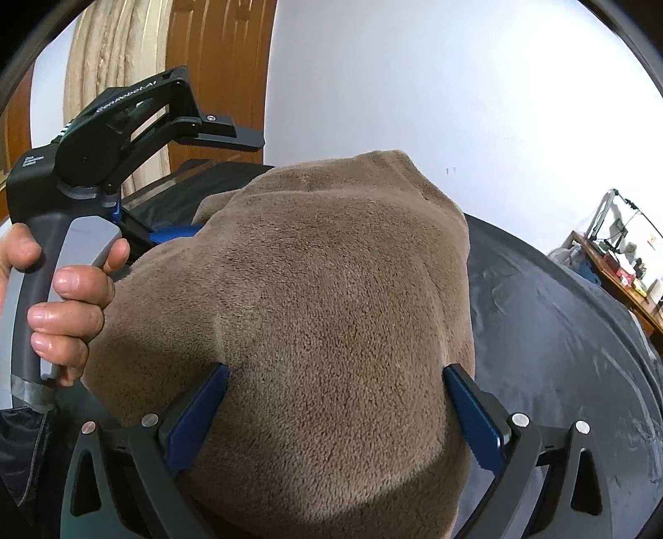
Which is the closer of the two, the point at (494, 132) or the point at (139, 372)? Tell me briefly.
The point at (139, 372) is the nearer one.
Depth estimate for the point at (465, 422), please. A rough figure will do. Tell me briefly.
Its depth is about 0.08 m.
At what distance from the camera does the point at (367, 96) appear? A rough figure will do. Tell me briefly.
That's 1.16 m.
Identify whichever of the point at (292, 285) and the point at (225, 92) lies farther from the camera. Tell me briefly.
the point at (225, 92)
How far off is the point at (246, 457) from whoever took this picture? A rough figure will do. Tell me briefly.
About 0.08 m.
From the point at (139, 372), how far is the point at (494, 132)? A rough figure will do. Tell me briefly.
Approximately 1.68 m.
